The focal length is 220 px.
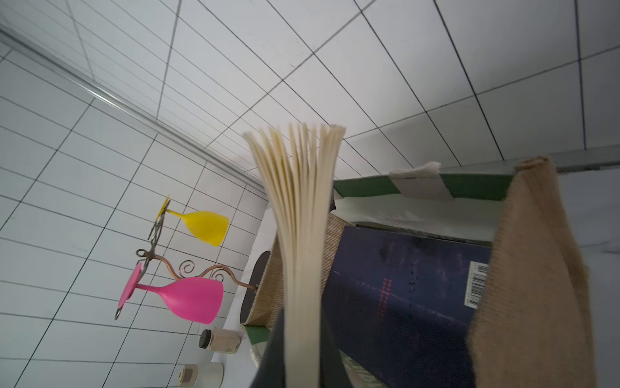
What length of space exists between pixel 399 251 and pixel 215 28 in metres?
0.380

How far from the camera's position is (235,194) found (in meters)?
0.863

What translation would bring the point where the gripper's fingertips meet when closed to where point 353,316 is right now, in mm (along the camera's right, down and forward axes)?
(65, 93, 177)

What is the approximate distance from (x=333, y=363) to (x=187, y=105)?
2.026 ft

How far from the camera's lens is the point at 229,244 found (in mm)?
834

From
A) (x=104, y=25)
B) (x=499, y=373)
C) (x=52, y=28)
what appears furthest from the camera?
(x=52, y=28)

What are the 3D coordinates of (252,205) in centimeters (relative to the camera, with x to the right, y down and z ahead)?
(-20.3, 4.6, 90.3)

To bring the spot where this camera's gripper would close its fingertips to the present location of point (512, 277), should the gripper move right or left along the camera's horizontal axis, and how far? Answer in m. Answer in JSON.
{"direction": "right", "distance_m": 0.112}

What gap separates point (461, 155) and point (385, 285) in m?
0.263

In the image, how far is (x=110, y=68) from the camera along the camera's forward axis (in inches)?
20.08

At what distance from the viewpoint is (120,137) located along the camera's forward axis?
2.132 ft

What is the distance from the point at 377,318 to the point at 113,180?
76.5cm

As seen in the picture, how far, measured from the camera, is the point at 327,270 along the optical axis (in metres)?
0.337

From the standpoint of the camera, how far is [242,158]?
0.739 metres

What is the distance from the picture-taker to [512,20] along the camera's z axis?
0.649ft

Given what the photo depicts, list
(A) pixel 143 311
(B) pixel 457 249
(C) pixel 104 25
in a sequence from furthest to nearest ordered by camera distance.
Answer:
(A) pixel 143 311 > (C) pixel 104 25 > (B) pixel 457 249

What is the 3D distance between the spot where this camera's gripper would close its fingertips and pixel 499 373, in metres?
0.110

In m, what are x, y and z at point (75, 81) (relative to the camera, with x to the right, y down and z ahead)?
(-0.612, -0.283, 0.587)

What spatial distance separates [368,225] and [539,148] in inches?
10.22

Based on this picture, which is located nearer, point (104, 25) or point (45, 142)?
point (104, 25)

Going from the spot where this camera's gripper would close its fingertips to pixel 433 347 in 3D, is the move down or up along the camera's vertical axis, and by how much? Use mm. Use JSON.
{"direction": "down", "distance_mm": 82}

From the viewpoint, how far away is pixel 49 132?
0.561 metres

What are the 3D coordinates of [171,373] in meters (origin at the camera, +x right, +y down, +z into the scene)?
(-0.416, 0.537, 0.694)

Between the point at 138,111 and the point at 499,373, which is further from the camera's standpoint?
the point at 138,111

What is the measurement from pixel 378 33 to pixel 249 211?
29.67 inches

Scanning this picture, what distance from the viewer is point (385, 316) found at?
9.59 inches
